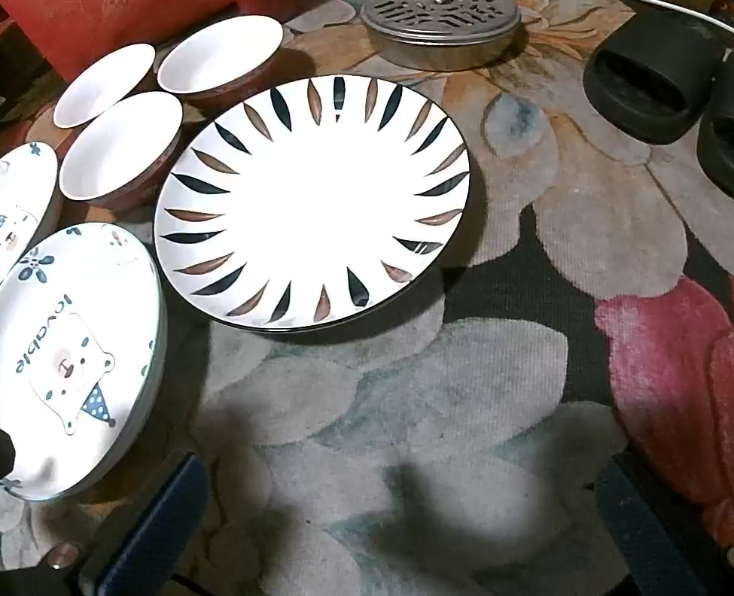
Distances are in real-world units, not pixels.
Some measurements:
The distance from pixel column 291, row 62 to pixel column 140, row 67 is 146 millimeters.
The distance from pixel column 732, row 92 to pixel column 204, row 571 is 490 millimeters.
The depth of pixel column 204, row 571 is 205 millimeters.
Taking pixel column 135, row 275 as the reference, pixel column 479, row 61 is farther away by 63 millimeters.
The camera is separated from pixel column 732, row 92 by 254 millimeters.
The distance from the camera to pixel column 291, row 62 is 382 millimeters.
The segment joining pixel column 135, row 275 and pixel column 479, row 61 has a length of 305 millimeters.
